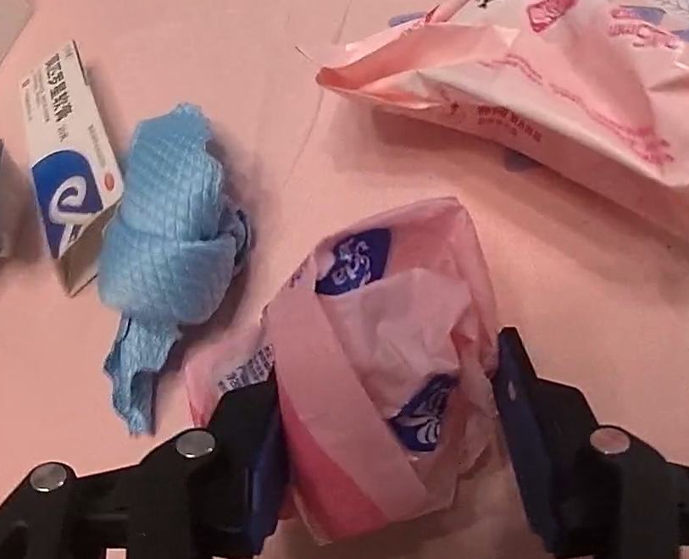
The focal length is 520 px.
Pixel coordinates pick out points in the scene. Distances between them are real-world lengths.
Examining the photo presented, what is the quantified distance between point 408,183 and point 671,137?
0.295 feet

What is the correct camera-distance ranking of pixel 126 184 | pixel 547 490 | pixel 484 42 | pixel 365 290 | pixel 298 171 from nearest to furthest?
pixel 547 490
pixel 365 290
pixel 484 42
pixel 126 184
pixel 298 171

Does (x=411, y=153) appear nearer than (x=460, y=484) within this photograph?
No

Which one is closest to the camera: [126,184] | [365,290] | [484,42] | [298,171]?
[365,290]

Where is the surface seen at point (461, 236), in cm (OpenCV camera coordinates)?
(2.4, -0.9, 10.5)

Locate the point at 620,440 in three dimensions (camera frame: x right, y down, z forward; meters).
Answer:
(0.044, 0.028, 0.074)

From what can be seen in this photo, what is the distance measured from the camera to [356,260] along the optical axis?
101mm

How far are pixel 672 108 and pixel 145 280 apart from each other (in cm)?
13.8

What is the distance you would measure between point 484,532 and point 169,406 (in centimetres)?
10.1

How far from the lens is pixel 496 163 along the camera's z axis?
159 millimetres

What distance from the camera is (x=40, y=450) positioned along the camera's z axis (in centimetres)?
16.7

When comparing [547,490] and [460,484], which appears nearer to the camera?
[547,490]

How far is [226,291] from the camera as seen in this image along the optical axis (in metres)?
0.169

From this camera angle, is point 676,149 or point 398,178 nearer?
point 676,149

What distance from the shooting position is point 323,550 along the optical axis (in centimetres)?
13.1

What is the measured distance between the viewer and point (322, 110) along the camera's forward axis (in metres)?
0.187

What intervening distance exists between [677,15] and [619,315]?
0.135 metres

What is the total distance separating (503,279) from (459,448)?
0.198 ft

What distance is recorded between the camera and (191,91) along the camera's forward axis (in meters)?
0.213

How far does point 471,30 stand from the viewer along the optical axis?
0.127 meters

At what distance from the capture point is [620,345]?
0.422 ft

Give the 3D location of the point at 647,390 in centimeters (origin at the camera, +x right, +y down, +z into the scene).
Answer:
(8.0, 3.3, 12.2)

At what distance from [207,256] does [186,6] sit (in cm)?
17.5
